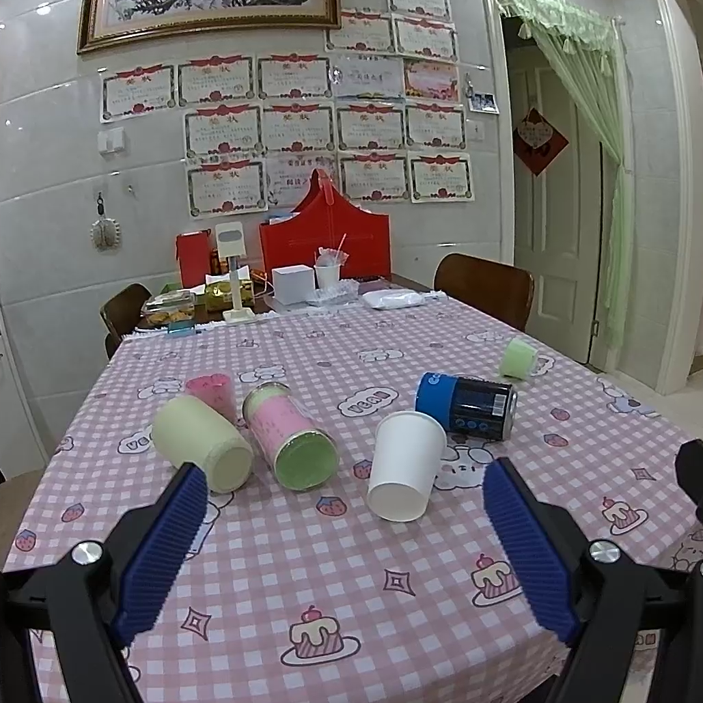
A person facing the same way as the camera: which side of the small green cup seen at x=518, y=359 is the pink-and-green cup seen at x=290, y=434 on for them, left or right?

left

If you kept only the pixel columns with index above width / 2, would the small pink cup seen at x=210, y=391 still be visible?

no

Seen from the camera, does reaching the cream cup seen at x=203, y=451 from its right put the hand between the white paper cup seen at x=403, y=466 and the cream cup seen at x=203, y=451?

yes

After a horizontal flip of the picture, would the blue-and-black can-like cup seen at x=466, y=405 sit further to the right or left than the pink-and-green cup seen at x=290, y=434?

left

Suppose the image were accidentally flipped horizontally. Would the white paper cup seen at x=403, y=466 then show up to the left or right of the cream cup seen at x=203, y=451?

left

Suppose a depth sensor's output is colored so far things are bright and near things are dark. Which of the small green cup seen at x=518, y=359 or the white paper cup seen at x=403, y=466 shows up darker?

the white paper cup

